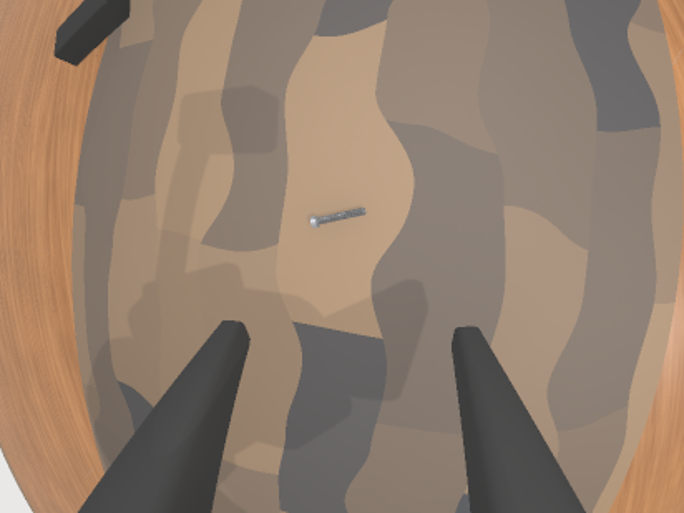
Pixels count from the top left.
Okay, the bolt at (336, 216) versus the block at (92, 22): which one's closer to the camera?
The bolt is in front.
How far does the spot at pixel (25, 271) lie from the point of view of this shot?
210 millimeters, roughly.
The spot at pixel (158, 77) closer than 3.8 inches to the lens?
No
